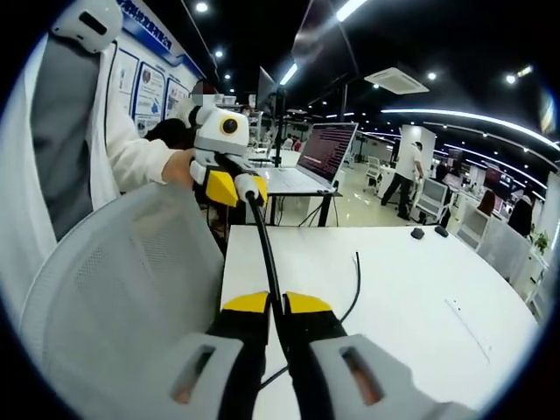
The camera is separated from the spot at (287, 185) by 24.4 inches.
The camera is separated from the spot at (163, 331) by 7.3 inches.
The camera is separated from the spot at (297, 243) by 21.5 inches.
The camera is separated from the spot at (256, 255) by 18.6 inches.
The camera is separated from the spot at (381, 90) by 128.7 inches.
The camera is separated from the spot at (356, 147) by 206.3 inches.
